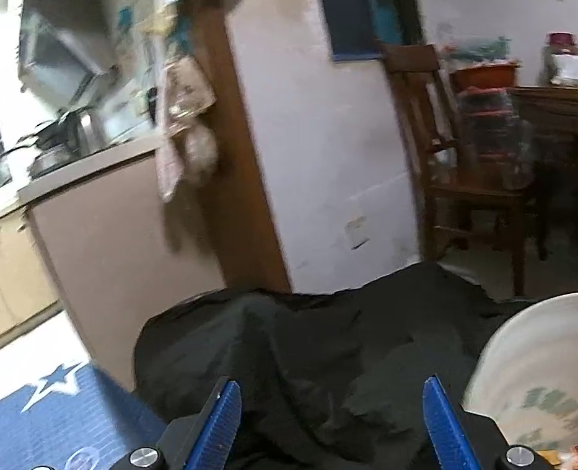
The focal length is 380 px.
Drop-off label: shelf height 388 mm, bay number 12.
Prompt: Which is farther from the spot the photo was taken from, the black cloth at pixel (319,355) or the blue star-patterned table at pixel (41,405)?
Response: The black cloth lies farther out.

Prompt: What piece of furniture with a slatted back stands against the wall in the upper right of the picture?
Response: It is a wooden chair.

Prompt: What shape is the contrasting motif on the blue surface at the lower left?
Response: The motif is shaped like a star.

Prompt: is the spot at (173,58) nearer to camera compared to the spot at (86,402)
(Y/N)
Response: N

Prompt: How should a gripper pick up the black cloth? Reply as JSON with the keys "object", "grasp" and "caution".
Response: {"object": "black cloth", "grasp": "pinch a raised fold between the fingers", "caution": "lift slowly so it does not snag on what is underneath"}

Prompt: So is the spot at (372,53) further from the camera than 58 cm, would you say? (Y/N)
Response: Y

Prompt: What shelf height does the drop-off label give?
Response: The label gives a shelf height of 388 mm.

